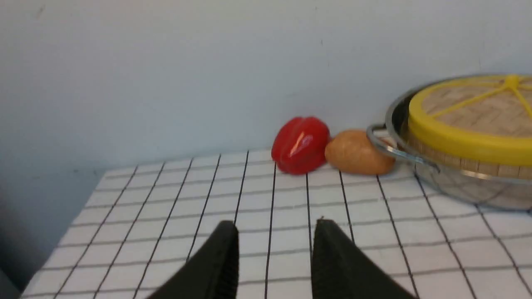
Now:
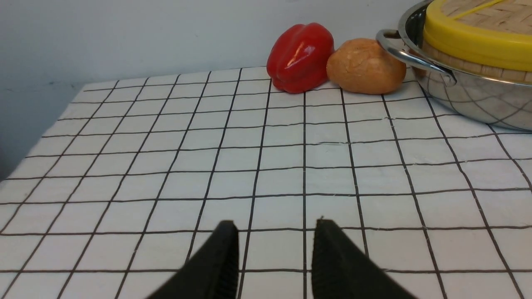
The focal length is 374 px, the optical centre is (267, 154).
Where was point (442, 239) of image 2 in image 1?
out of view
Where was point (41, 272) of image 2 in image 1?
out of view
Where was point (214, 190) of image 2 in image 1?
hidden
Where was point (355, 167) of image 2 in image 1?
hidden
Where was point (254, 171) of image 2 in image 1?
[266, 257]
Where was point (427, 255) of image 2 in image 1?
out of view
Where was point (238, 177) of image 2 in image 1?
[252, 264]
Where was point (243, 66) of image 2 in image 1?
[249, 148]
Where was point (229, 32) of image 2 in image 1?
[236, 121]
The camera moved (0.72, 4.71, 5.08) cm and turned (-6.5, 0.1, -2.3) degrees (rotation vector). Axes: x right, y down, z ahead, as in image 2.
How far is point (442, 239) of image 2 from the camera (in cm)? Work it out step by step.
In image 1: out of view, so can't triangulate
Depth ≈ 27.7 cm
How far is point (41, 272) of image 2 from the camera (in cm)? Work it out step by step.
In image 1: out of view, so can't triangulate
Depth ≈ 29.1 cm
